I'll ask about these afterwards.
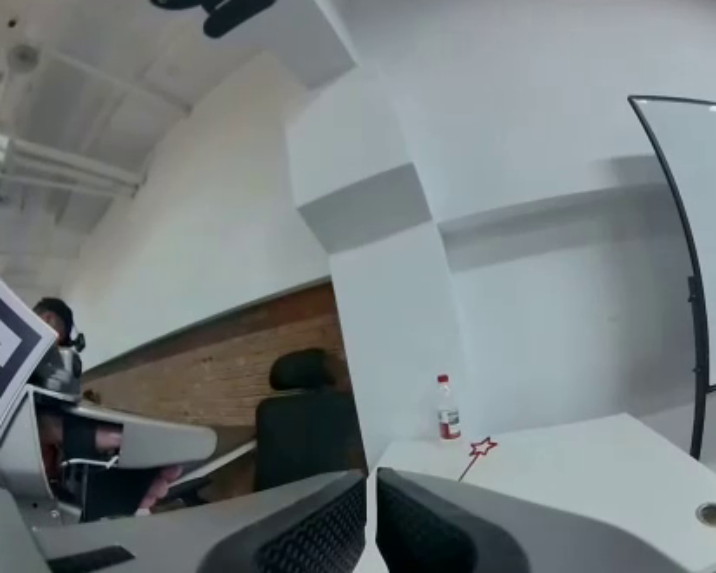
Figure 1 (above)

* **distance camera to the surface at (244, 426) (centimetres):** 128.2
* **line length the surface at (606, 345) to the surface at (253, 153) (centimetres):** 176.4
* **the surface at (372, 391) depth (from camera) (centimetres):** 84.6
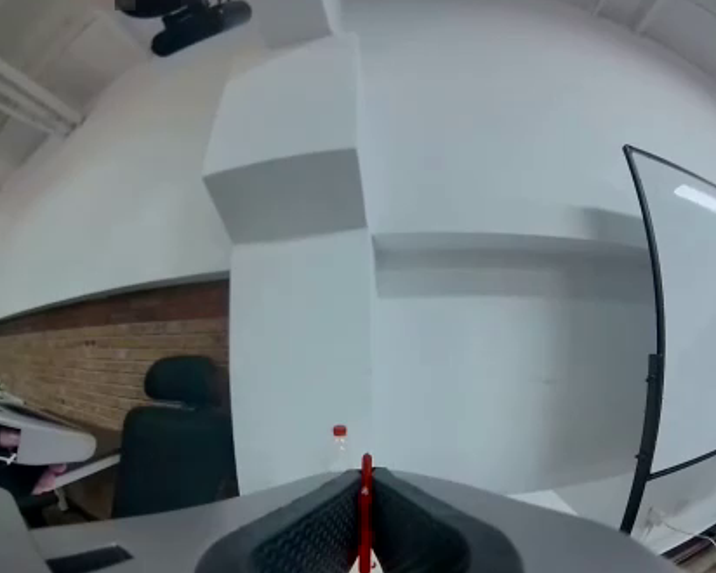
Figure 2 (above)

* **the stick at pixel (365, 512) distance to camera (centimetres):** 8.2
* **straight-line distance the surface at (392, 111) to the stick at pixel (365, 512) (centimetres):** 98.0
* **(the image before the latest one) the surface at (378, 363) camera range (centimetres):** 85.3
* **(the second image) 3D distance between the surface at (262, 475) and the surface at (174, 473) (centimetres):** 32.8
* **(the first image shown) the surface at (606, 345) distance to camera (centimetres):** 71.1
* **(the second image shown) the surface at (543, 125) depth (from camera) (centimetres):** 73.5
